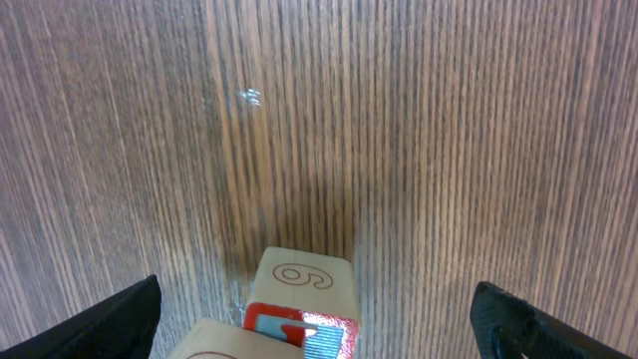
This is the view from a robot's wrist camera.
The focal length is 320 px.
Input: The distance from the gripper fingertips to the bird cube at (x=304, y=312) is what?
Output: 16 mm.
